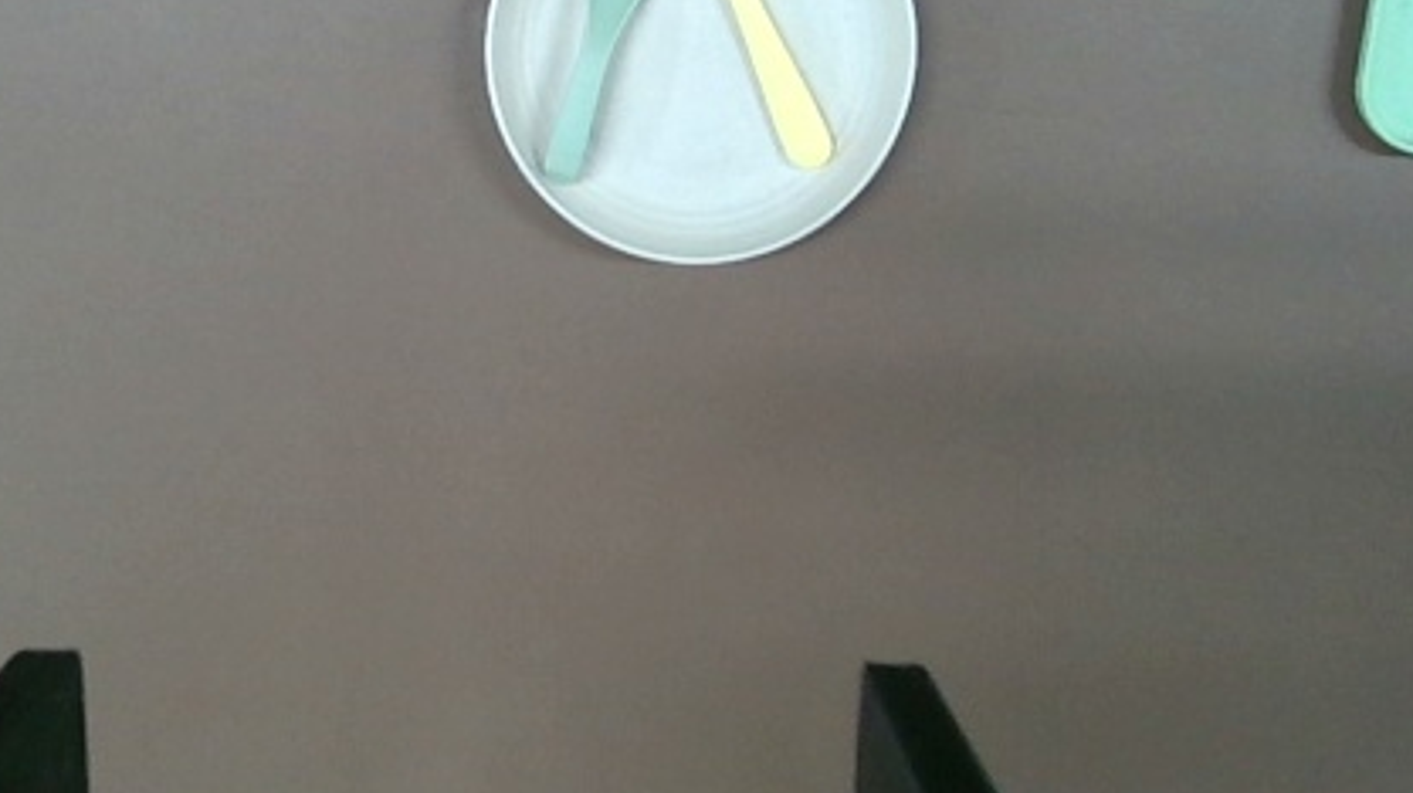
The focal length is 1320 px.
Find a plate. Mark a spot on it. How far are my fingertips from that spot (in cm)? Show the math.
Where the fingertips would meet: at (473, 738), depth: about 16.4 cm
Plate: at (692, 184), depth: about 63.6 cm
Ahead = object depth - fingertip depth = 63.6 - 16.4 = 47.2 cm
Right of the fingertips: about 7.6 cm
Down from the fingertips: about -9.0 cm
Straight-line distance = sqrt(ahead^2 + right^2 + down^2) = sqrt(47.2^2 + 7.6^2 + (-9.0)^2) = 48.6 cm
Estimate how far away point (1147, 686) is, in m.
0.67
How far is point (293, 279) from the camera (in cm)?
65.3
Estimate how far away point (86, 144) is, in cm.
64.6
